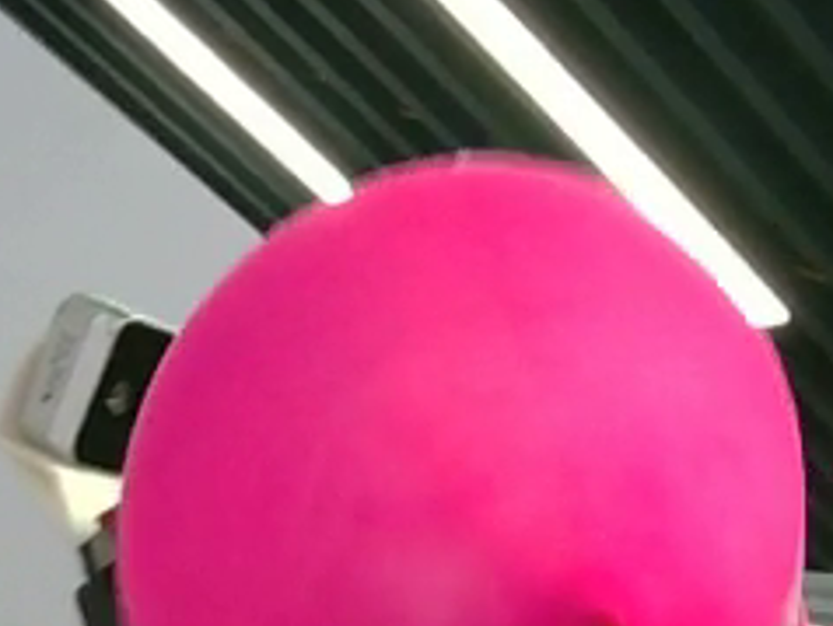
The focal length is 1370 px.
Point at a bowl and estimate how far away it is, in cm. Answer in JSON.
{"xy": [456, 512], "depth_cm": 14.7}
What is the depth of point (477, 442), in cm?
14.8
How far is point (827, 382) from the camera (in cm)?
301.3
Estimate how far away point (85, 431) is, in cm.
35.1
